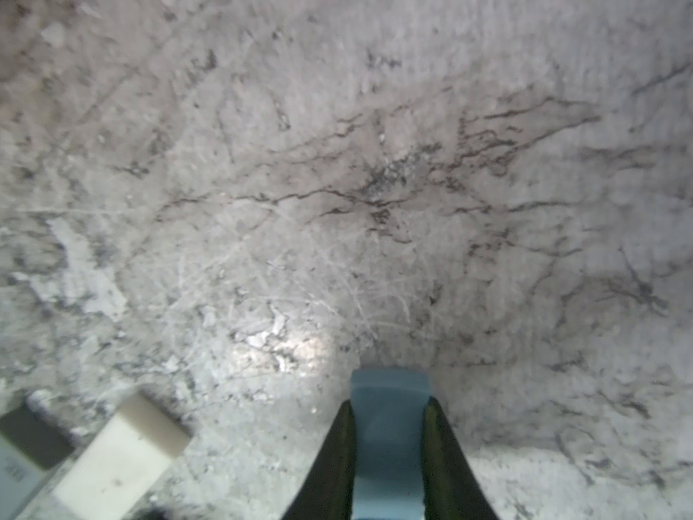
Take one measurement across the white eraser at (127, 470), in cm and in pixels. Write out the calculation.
Actual size ≈ 2.4 cm
Endpoints: (93, 441), (148, 488)
Size in pixels = √((148 - 93)² + (488 - 441)²) = 72 px
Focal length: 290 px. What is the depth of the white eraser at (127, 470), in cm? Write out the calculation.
Depth = focal length · actual size / size in pixels = 290 · 2.4 / 72 = 9.7 cm
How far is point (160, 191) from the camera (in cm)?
9.2
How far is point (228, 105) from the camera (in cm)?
8.7
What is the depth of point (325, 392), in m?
0.10
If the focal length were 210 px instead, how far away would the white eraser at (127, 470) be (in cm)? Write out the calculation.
Depth = focal length · actual size / size in pixels = 210 · 2.4 / 72 = 7.0 cm
